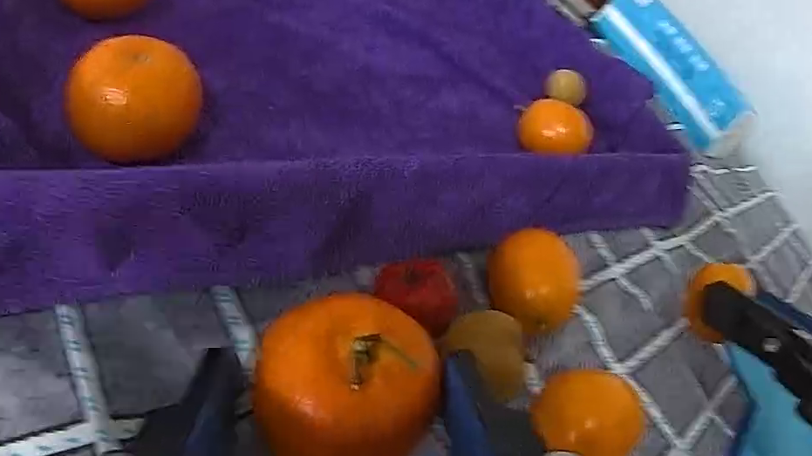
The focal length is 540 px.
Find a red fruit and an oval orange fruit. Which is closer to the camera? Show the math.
Red fruit: pixel (421, 288), depth ≈ 14.3 cm
Oval orange fruit: pixel (348, 377), depth ≈ 10.1 cm
Comparison: 10.1 < 14.3
Answer: oval orange fruit
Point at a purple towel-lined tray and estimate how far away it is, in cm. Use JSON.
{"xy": [368, 67], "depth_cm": 23.8}
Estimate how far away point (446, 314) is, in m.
0.143
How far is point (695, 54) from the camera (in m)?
0.343
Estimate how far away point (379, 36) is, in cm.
26.3
